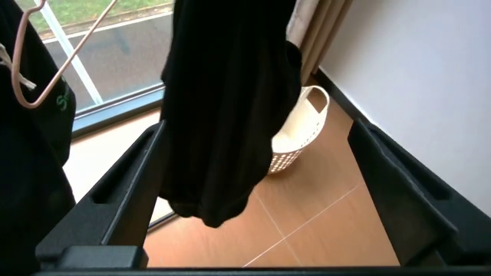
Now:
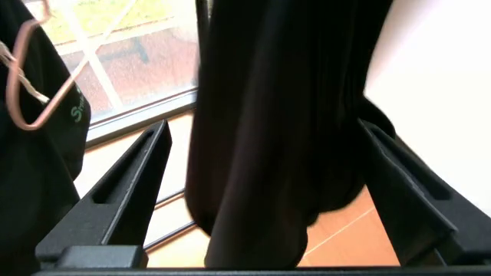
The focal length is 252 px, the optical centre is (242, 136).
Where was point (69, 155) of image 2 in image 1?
[57, 143]
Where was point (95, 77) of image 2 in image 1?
[73, 67]
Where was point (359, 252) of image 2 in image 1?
[337, 232]
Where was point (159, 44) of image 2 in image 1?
[141, 34]
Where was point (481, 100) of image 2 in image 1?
[443, 89]
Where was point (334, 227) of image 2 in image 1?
[314, 210]
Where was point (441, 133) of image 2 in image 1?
[410, 119]
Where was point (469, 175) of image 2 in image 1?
[434, 158]
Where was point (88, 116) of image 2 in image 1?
[73, 106]
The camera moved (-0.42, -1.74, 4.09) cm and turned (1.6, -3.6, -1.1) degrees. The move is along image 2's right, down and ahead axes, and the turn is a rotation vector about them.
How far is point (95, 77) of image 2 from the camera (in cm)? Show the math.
In image 1: (73, 67)
Lens distortion: small
Corrected for the turn = (73, 67) rotated by (-1.6, 3.6, 1.1) degrees = (97, 74)
Disparity in y = 74 - 77 = -3 px, too small to triangulate
Estimated depth ≈ 103.0 cm
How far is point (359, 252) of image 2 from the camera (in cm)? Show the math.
In image 1: (337, 232)
Lens distortion: small
Corrected for the turn = (337, 232) rotated by (-1.6, 3.6, 1.1) degrees = (355, 245)
Disparity in y = 245 - 252 = -7 px, too small to triangulate
Estimated depth ≈ 112.6 cm
